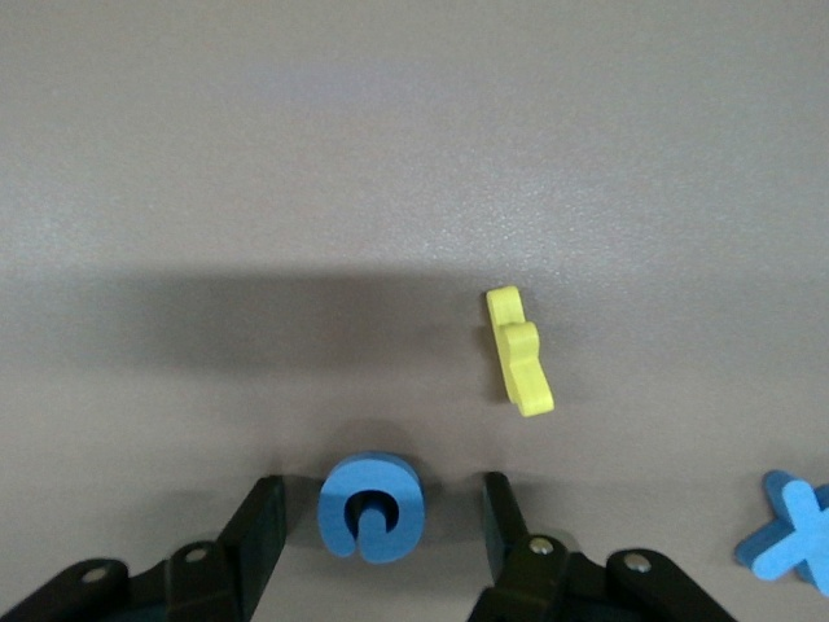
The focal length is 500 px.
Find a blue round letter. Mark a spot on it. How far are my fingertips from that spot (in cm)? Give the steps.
Where the fingertips would meet: pixel (384, 495), depth ≈ 16.4 cm
Blue round letter: pixel (372, 506), depth ≈ 14.5 cm
Ahead = object depth − fingertip depth = 14.5 − 16.4 = -1.9 cm
Right of the fingertips ≈ -0.2 cm
Down from the fingertips ≈ -0.4 cm
Straight-line distance = √(ahead² + right² + down²) = √((-1.9)² + (-0.2)² + (-0.4)²) = 2.0 cm
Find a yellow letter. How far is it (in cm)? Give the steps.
Location: (520, 349)
Edges: (504, 286), (534, 415)
Span in the image = √((534 − 504)² + (415 − 286)²) = 132 px
Physical span ≈ 3.6 cm
Depth = focal length × physical span ÷ span in the image = 500 × 3.6 ÷ 132 = 13.6 cm
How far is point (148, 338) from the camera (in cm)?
14.7
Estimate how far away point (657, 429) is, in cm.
15.1
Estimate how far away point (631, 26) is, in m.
0.141
